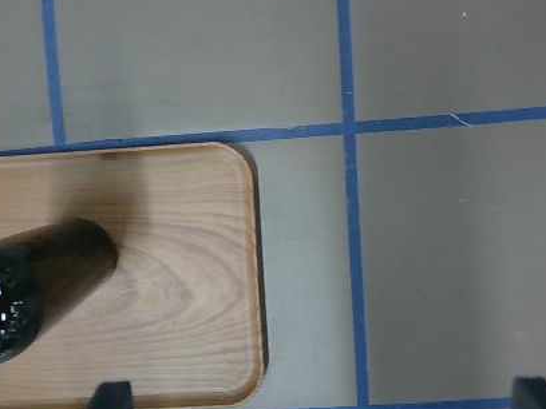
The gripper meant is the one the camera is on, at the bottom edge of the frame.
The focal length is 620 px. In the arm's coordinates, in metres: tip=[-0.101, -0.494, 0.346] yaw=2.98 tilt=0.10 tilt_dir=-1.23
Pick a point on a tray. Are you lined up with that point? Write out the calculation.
Tray: pixel (173, 325)
Where the gripper would land: (310, 232)
Gap right in the picture: about -0.118 m
Gap up in the picture: about -0.078 m
Picture right, in the arm's axes = (cos(yaw), sin(yaw)) = (cos(2.98), sin(2.98)) = (-0.987, 0.161)
Picture up, in the arm's axes = (-sin(yaw), cos(yaw)) = (-0.161, -0.987)
Move = gap right * picture right + gap up * picture up = -0.118 * (-0.987, 0.161) + (-0.078) * (-0.161, -0.987) = (0.129, 0.058) m
Goal = tip + move = (-0.101, -0.494) + (0.129, 0.058) = (0.028, -0.436) m
Distance to move = sqrt(0.129^2 + 0.058^2) = 0.141 m
Lined up (within 0.02 m)? 0.141 >= 0.02, so no
